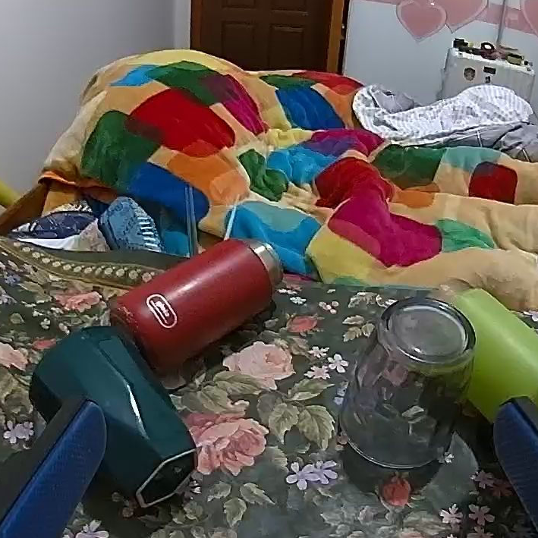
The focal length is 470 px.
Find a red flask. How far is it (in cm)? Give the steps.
Location: (197, 304)
Endpoints: (177, 263), (226, 336)
Apparent span = √((226 − 177)² + (336 − 263)²) = 88 px
True span ≈ 6.0 cm
Depth = focal length × true span / apparent span = 470 × 6.0 / 88 = 32.0 cm
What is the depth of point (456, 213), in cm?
69.0
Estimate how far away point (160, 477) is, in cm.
20.9
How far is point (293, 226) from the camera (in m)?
0.622
